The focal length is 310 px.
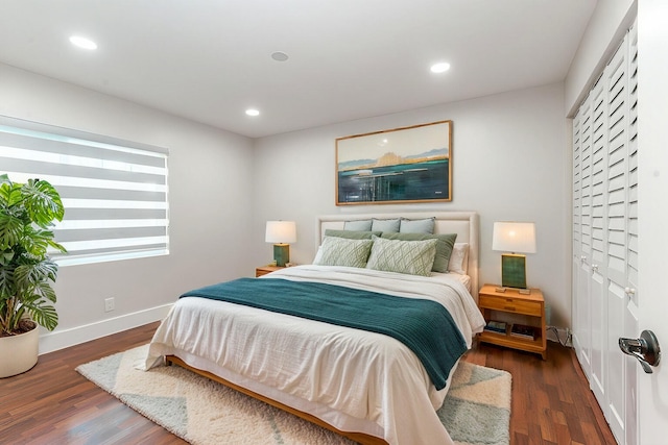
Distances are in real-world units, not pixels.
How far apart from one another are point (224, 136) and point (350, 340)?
12.5ft

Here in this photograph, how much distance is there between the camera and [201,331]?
215 cm

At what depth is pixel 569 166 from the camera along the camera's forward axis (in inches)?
111

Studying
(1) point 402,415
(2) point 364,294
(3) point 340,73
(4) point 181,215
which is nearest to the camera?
(1) point 402,415

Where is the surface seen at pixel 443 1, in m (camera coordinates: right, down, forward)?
(0.65, -1.32, 1.84)

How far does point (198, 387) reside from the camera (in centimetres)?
218

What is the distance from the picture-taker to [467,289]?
111 inches

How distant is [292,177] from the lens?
4562 millimetres

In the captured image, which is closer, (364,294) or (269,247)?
(364,294)

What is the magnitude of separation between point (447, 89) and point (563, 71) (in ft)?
3.12

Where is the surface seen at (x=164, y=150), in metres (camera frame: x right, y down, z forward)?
(-2.04, -0.87, 3.71)

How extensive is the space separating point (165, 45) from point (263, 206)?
2795 mm

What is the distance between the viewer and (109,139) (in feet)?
10.6

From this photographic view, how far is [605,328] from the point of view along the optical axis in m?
1.78

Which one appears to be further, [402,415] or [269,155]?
[269,155]

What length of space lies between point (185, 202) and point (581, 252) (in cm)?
416

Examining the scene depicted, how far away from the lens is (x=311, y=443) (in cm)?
166

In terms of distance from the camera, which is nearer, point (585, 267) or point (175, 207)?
point (585, 267)

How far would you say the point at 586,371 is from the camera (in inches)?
89.8

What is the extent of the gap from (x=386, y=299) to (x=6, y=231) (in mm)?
2726

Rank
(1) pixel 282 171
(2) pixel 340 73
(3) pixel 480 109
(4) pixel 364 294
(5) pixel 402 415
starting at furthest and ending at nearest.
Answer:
1. (1) pixel 282 171
2. (3) pixel 480 109
3. (2) pixel 340 73
4. (4) pixel 364 294
5. (5) pixel 402 415

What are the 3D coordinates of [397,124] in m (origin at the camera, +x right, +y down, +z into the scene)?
(0.77, -1.20, 3.76)

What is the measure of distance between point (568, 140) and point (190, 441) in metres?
3.70
